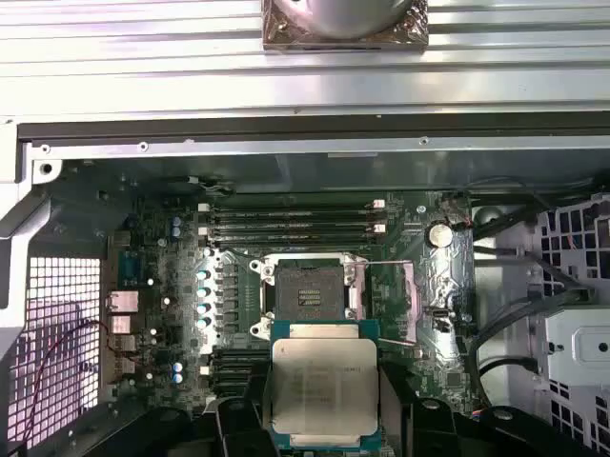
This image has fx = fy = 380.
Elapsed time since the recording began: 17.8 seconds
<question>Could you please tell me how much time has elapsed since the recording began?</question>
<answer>17.8 seconds</answer>
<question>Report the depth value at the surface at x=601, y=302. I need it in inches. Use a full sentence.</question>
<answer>The surface at x=601, y=302 has a depth from the camera of 10 inches.</answer>
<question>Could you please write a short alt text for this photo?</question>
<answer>A gripper holds a processor over a green circuit board inside an open metal computer case.</answer>
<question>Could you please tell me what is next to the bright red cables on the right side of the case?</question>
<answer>The thick cables there are black, not bright red.</answer>
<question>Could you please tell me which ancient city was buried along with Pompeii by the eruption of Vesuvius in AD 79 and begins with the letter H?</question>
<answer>Herculaneum</answer>
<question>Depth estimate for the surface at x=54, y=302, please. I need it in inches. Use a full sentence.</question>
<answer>Along the camera's viewing axis, the surface at x=54, y=302 is 10 inches out.</answer>
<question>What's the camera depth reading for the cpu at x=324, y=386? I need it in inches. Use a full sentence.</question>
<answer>The cpu at x=324, y=386 appears at a camera distance of 6 inches.</answer>
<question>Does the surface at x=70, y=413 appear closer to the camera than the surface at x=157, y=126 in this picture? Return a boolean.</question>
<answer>False</answer>
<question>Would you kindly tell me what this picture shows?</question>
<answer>It shows the inside of an open computer case from above, with a circuit board, memory slots, an exposed socket and a chip held by dark gripper fingers.</answer>
